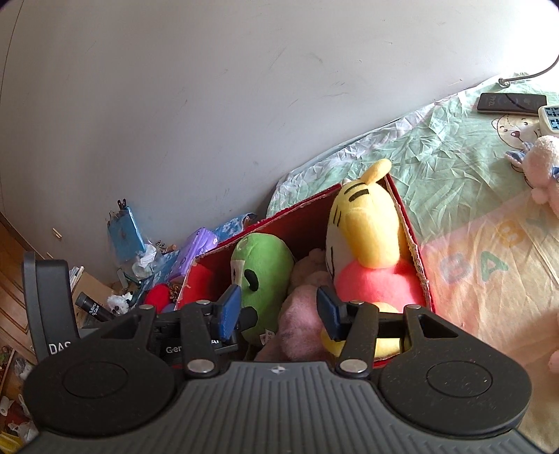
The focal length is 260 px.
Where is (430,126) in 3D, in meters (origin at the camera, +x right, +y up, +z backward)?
(0.302, 0.202, -0.432)

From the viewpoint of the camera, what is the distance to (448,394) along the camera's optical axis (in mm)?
40

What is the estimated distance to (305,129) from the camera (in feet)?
1.975

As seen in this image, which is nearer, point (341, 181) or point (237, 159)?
point (341, 181)

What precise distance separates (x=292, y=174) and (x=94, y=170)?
0.771m

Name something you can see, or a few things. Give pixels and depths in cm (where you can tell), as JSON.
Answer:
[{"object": "pink plush", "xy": [545, 168]}, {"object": "bedsheet", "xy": [437, 161], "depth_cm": 37.4}]

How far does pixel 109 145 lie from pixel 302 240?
0.783 meters

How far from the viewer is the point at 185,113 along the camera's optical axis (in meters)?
0.617

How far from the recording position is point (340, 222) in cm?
20.0

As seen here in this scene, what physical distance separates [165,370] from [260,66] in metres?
0.606

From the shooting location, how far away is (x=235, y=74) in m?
0.529

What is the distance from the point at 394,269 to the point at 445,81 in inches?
21.50

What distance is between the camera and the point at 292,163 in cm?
67.6

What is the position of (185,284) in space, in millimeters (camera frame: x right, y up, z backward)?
(-130, -80, -337)

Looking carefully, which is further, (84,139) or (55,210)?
(55,210)

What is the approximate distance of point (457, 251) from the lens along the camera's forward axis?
0.851ft

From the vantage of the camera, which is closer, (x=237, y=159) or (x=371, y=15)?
(x=371, y=15)

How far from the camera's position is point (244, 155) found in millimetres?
684
